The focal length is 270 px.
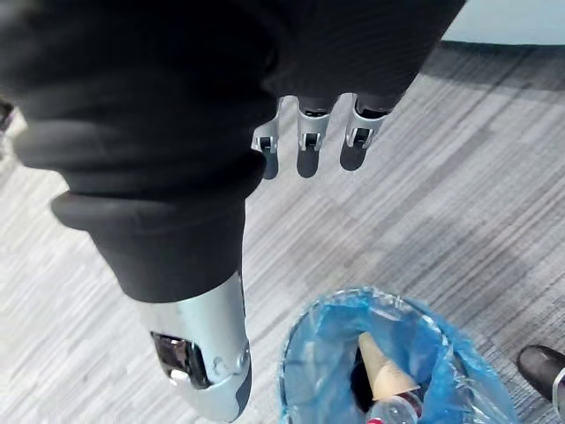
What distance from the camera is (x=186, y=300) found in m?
0.06

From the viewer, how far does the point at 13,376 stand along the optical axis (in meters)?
1.17

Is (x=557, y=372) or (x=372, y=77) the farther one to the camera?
(x=557, y=372)

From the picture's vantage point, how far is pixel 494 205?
0.52 metres

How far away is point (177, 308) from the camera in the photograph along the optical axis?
0.06 metres

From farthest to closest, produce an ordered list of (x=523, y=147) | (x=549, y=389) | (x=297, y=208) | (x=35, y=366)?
(x=35, y=366), (x=297, y=208), (x=523, y=147), (x=549, y=389)

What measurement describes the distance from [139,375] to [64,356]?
482 millimetres

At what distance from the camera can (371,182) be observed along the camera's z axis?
26.17 inches

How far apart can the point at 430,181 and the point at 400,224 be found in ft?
0.38

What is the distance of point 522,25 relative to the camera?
36.1 cm

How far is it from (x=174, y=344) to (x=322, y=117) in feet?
0.44

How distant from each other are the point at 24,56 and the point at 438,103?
792mm

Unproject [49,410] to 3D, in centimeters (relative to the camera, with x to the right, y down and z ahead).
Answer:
(-81.5, 68.3, 94.6)

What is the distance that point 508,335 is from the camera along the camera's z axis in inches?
17.36

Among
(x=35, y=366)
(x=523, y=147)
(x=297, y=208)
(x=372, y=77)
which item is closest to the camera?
(x=372, y=77)

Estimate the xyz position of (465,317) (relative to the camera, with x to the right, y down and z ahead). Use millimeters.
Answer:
(340, 172, 477)

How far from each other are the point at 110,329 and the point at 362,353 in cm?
90.4

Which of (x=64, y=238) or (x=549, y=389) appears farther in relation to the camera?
(x=64, y=238)

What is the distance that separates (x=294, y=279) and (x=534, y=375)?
45.2cm

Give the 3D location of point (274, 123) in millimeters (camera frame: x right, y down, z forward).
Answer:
(-1, -55, 149)

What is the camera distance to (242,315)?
2.99 inches

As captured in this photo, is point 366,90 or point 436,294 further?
point 436,294

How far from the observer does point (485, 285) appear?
1.573 ft
